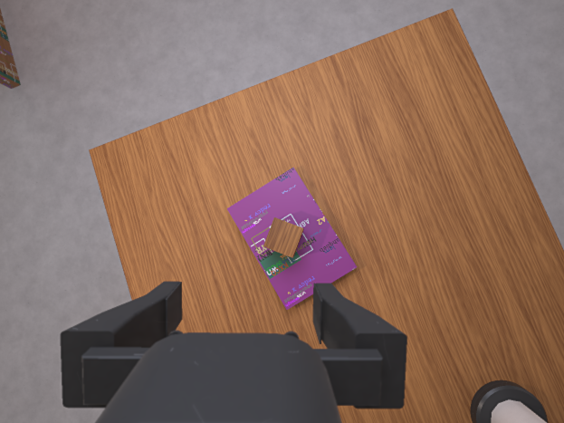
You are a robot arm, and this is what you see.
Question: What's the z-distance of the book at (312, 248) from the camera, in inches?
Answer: The depth is 19.5 inches.

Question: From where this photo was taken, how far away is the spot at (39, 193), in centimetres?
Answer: Somewhere near 148.1 centimetres.

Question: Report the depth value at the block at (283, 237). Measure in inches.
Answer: Somewhere near 18.0 inches.

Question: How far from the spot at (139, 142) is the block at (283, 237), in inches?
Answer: Best guess: 11.6 inches.

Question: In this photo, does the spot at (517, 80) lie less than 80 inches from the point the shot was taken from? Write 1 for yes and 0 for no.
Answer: 1

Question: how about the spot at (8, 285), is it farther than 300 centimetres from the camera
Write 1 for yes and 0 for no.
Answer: 0

